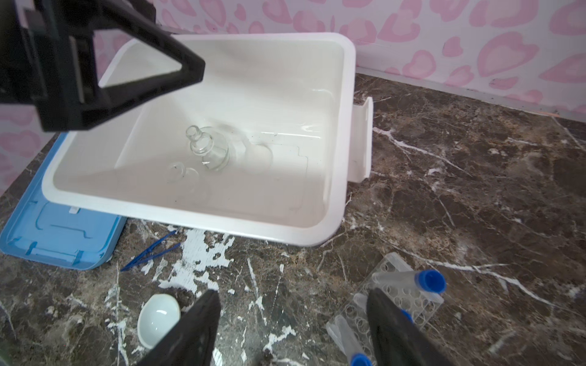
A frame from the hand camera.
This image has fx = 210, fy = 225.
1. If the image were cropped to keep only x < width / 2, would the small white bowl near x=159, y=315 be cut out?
No
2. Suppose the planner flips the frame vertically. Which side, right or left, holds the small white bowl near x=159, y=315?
Left
